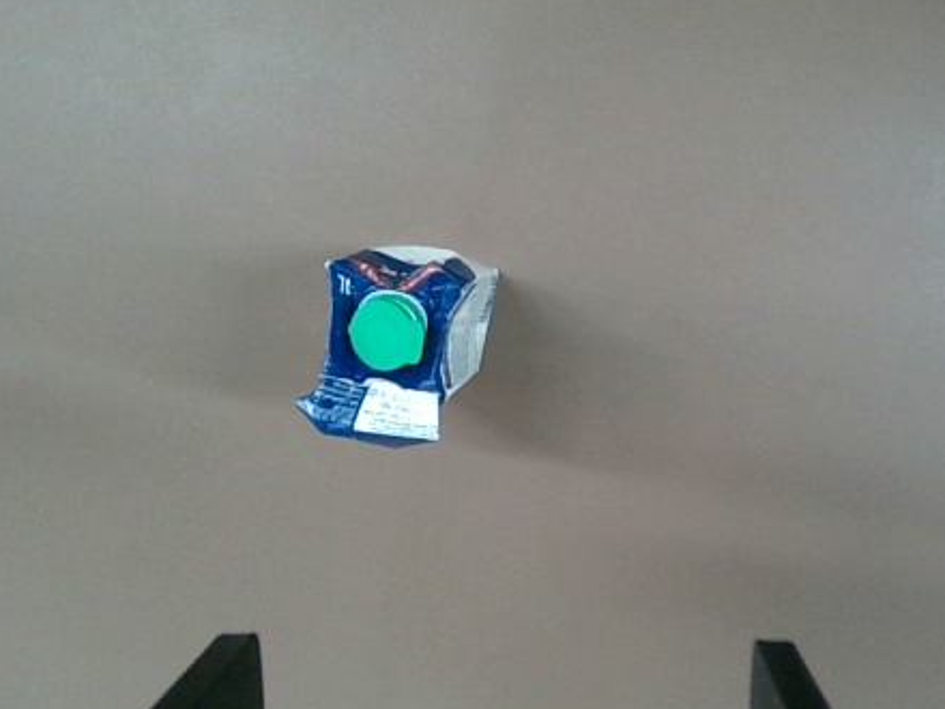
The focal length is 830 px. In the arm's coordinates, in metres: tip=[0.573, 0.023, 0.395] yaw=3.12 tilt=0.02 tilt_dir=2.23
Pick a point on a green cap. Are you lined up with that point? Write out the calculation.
Green cap: pixel (389, 321)
Spot straight below the gripper: (540, 368)
Offset right in the picture ~ -0.063 m
Offset up in the picture ~ 0.050 m
Picture right, in the arm's axes = (cos(yaw), sin(yaw)) = (cos(3.12), sin(3.12)) = (-1.000, 0.022)
Picture up, in the arm's axes = (-sin(yaw), cos(yaw)) = (-0.022, -1.000)
Move = offset right * picture right + offset up * picture up = -0.063 * (-1.000, 0.022) + 0.050 * (-0.022, -1.000) = (0.062, -0.051) m
Target = tip + move = (0.573, 0.023) + (0.062, -0.051) = (0.635, -0.028) m
Length of the move = sqrt(0.062**2 + (-0.051)**2) = 0.080 m
Lined up (within 0.02 m)? 0.080 >= 0.02, so no
